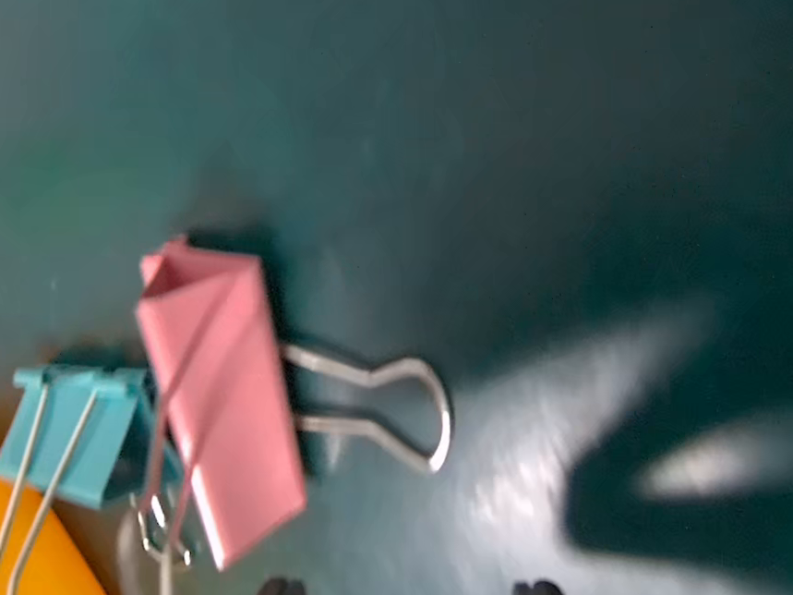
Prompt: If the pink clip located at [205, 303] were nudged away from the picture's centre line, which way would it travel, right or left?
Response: left

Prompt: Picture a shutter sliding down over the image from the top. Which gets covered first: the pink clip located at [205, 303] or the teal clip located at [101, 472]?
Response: the pink clip

